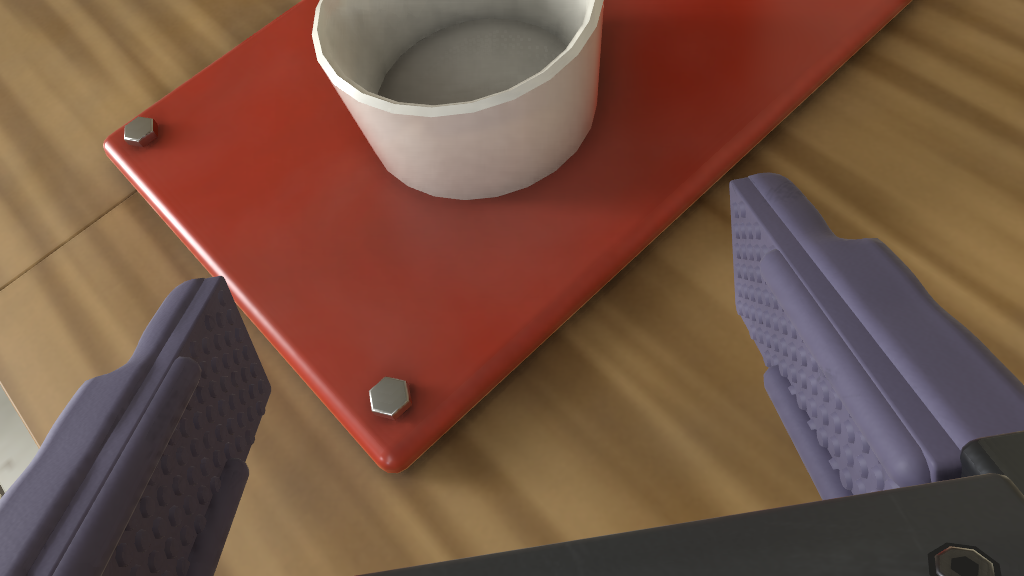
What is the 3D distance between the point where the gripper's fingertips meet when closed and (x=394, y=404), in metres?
0.07

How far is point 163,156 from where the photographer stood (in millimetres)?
269

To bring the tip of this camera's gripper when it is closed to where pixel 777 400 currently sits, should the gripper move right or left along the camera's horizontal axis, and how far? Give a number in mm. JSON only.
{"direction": "right", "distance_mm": 47}

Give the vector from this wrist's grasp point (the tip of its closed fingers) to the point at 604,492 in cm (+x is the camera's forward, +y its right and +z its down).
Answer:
(5.1, 2.9, 5.2)

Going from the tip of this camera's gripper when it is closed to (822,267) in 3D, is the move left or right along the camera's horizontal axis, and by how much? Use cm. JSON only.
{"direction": "right", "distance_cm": 4.9}

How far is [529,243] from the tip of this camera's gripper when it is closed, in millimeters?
79

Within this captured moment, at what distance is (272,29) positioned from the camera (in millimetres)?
294

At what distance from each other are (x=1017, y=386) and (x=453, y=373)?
147 mm

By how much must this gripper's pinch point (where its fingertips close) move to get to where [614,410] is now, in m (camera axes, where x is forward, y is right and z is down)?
(0.061, 0.033, 0.033)

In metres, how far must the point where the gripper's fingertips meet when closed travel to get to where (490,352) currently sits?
0.06

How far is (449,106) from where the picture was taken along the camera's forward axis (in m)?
0.20

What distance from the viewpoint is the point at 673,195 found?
233mm

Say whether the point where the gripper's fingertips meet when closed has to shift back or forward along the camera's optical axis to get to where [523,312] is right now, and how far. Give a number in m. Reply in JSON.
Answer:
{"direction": "forward", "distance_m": 0.066}

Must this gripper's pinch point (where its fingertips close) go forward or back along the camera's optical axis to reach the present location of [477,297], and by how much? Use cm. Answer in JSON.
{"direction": "forward", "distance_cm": 7.1}

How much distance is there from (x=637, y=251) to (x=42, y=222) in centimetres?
20.8

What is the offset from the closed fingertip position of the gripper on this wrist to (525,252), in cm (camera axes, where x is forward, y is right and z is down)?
(7.6, 0.9, -1.1)

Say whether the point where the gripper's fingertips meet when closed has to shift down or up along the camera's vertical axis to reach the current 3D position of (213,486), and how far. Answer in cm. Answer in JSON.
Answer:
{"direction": "down", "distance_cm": 3.2}

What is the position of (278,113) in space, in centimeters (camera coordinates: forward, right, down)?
(27.2, -8.0, -6.0)

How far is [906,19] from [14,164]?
1.062 feet

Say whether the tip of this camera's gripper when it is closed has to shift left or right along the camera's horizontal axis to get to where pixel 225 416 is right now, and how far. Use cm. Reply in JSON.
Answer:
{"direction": "left", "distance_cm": 4.5}
